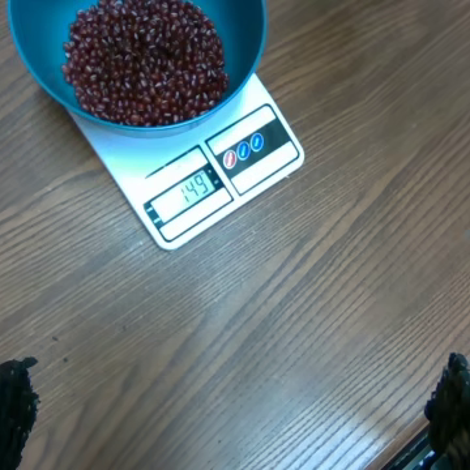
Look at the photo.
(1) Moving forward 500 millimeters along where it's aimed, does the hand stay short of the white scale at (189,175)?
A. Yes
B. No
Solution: B
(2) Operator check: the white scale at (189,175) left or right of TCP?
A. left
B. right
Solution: A
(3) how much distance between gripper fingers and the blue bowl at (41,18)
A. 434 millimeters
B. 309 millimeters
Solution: B
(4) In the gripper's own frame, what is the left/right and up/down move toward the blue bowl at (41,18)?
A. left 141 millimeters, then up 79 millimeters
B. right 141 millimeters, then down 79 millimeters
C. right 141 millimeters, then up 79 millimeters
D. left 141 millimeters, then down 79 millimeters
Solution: A
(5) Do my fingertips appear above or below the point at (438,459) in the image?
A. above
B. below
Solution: A
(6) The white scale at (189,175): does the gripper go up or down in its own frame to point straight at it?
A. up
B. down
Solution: B
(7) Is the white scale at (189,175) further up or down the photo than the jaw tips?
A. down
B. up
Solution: B
